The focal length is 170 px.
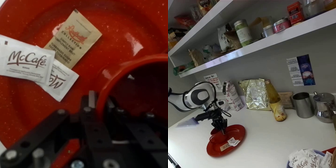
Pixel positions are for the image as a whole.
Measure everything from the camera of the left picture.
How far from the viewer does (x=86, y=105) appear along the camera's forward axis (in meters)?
0.148

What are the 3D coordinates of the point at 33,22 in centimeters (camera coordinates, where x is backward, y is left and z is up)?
(-19.0, 5.8, 7.0)

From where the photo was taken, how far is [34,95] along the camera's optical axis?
0.712 feet

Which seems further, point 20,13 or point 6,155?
point 20,13

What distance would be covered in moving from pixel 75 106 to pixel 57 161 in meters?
0.118

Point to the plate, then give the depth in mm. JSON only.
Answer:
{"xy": [120, 25], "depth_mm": 204}

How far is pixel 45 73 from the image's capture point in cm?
20.4

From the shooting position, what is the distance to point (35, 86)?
0.703 feet

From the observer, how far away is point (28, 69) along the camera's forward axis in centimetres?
19.7

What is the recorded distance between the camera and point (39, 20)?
0.628 ft

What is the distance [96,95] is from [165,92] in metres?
0.097

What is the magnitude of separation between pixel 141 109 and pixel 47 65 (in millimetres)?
127

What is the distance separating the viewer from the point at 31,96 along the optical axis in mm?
217

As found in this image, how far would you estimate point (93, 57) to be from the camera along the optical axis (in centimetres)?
21.0

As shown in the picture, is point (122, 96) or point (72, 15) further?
point (122, 96)

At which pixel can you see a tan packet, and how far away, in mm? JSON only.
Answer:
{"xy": [75, 38], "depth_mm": 201}

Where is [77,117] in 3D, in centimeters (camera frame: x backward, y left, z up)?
(-12.1, 0.5, -2.4)

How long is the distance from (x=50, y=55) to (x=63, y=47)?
1.8cm
